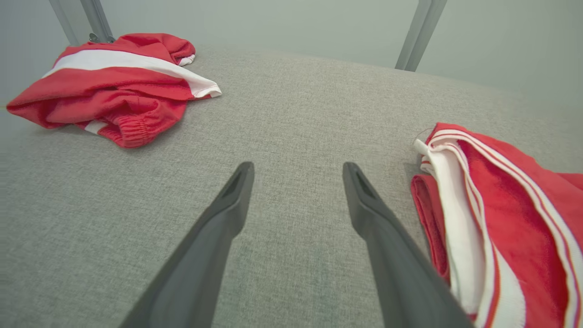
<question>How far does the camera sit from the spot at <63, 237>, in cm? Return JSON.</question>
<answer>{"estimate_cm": 13.0}</answer>
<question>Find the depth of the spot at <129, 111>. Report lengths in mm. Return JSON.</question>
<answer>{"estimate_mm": 176}</answer>
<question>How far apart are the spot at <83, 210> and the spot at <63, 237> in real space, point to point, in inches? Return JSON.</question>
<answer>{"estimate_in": 0.8}</answer>
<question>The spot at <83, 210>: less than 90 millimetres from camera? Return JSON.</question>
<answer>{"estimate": false}</answer>
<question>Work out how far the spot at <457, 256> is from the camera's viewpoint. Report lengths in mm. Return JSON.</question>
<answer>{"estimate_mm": 123}</answer>
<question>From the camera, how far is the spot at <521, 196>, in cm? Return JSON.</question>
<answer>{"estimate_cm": 13.8}</answer>
